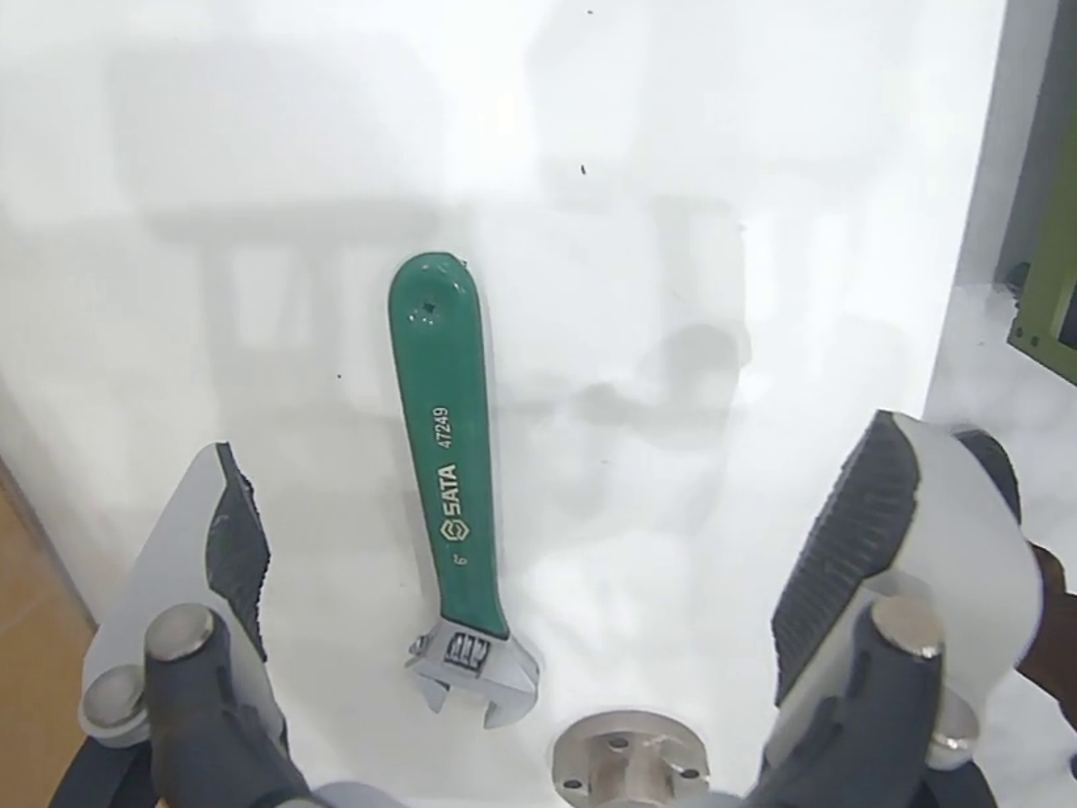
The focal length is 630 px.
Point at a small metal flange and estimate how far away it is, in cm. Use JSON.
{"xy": [631, 774], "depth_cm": 20.8}
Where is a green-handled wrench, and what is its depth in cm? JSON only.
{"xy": [446, 463], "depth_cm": 16.0}
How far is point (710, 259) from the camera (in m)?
0.135
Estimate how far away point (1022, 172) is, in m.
0.663
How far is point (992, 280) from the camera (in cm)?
71.9
